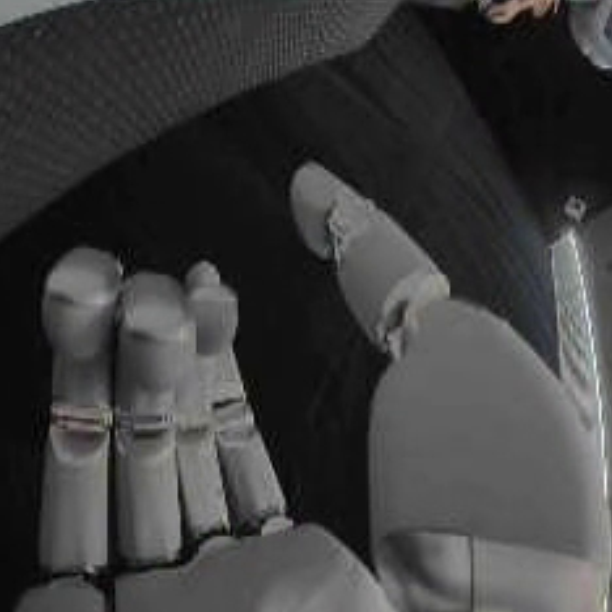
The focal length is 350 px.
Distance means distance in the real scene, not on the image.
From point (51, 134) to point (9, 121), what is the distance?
0.04 metres

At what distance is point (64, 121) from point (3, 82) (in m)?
0.06

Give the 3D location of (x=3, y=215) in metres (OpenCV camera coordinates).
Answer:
(-0.185, -0.047, 0.166)

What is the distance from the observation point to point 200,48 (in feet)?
0.78

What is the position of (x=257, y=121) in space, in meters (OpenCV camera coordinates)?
(-0.116, -0.364, 0.819)

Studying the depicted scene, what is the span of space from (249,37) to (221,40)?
0.155 ft

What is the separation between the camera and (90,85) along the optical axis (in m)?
0.17

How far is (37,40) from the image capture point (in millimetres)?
114

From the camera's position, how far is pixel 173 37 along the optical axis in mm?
201

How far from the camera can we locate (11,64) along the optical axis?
0.359 feet

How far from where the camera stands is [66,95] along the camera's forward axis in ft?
0.51

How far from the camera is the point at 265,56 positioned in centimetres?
34.6

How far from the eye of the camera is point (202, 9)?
201 mm

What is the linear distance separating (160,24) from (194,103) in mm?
118

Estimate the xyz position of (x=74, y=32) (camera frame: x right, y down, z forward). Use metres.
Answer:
(-0.111, -0.108, 0.130)

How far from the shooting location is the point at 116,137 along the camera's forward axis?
22.7cm
